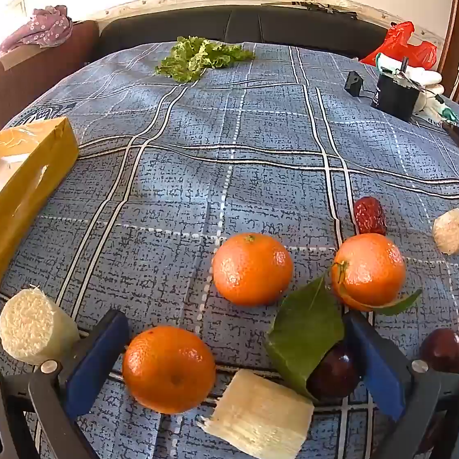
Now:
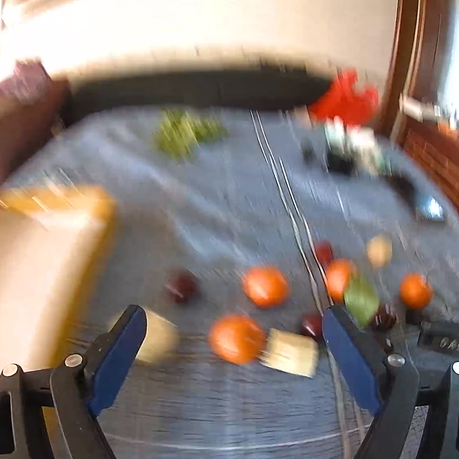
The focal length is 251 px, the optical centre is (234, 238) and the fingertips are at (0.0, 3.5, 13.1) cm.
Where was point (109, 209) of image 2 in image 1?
[59, 145]
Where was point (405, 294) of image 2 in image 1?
out of view
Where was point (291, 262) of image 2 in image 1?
[311, 229]
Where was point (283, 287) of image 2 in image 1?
[277, 274]
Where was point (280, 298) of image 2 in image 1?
[267, 293]
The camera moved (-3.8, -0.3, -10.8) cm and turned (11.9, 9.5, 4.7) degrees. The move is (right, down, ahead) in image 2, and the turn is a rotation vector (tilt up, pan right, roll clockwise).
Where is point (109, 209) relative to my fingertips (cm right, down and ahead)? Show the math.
Same point in image 1: (59, 145)
Lens distortion: too large to triangulate
Depth by eye ~ 24.8 cm
Right of the camera ~ -13.6 cm
Down from the camera ~ -3.2 cm
From the fingertips = (right, down, depth) - fingertips = (-13.6, -3.2, 24.8) - (0.0, 3.5, 13.1) = (-13.6, -6.7, 11.7) cm
Between the fingers? no
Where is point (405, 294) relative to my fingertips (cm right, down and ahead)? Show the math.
Same point in image 1: out of view, so can't triangulate
Depth by eye ~ 21.1 cm
Right of the camera ~ 17.7 cm
Down from the camera ~ 5.7 cm
From the fingertips = (right, down, depth) - fingertips = (17.7, 5.7, 21.1) - (0.0, 3.5, 13.1) = (17.7, 2.2, 8.0) cm
Between the fingers? no
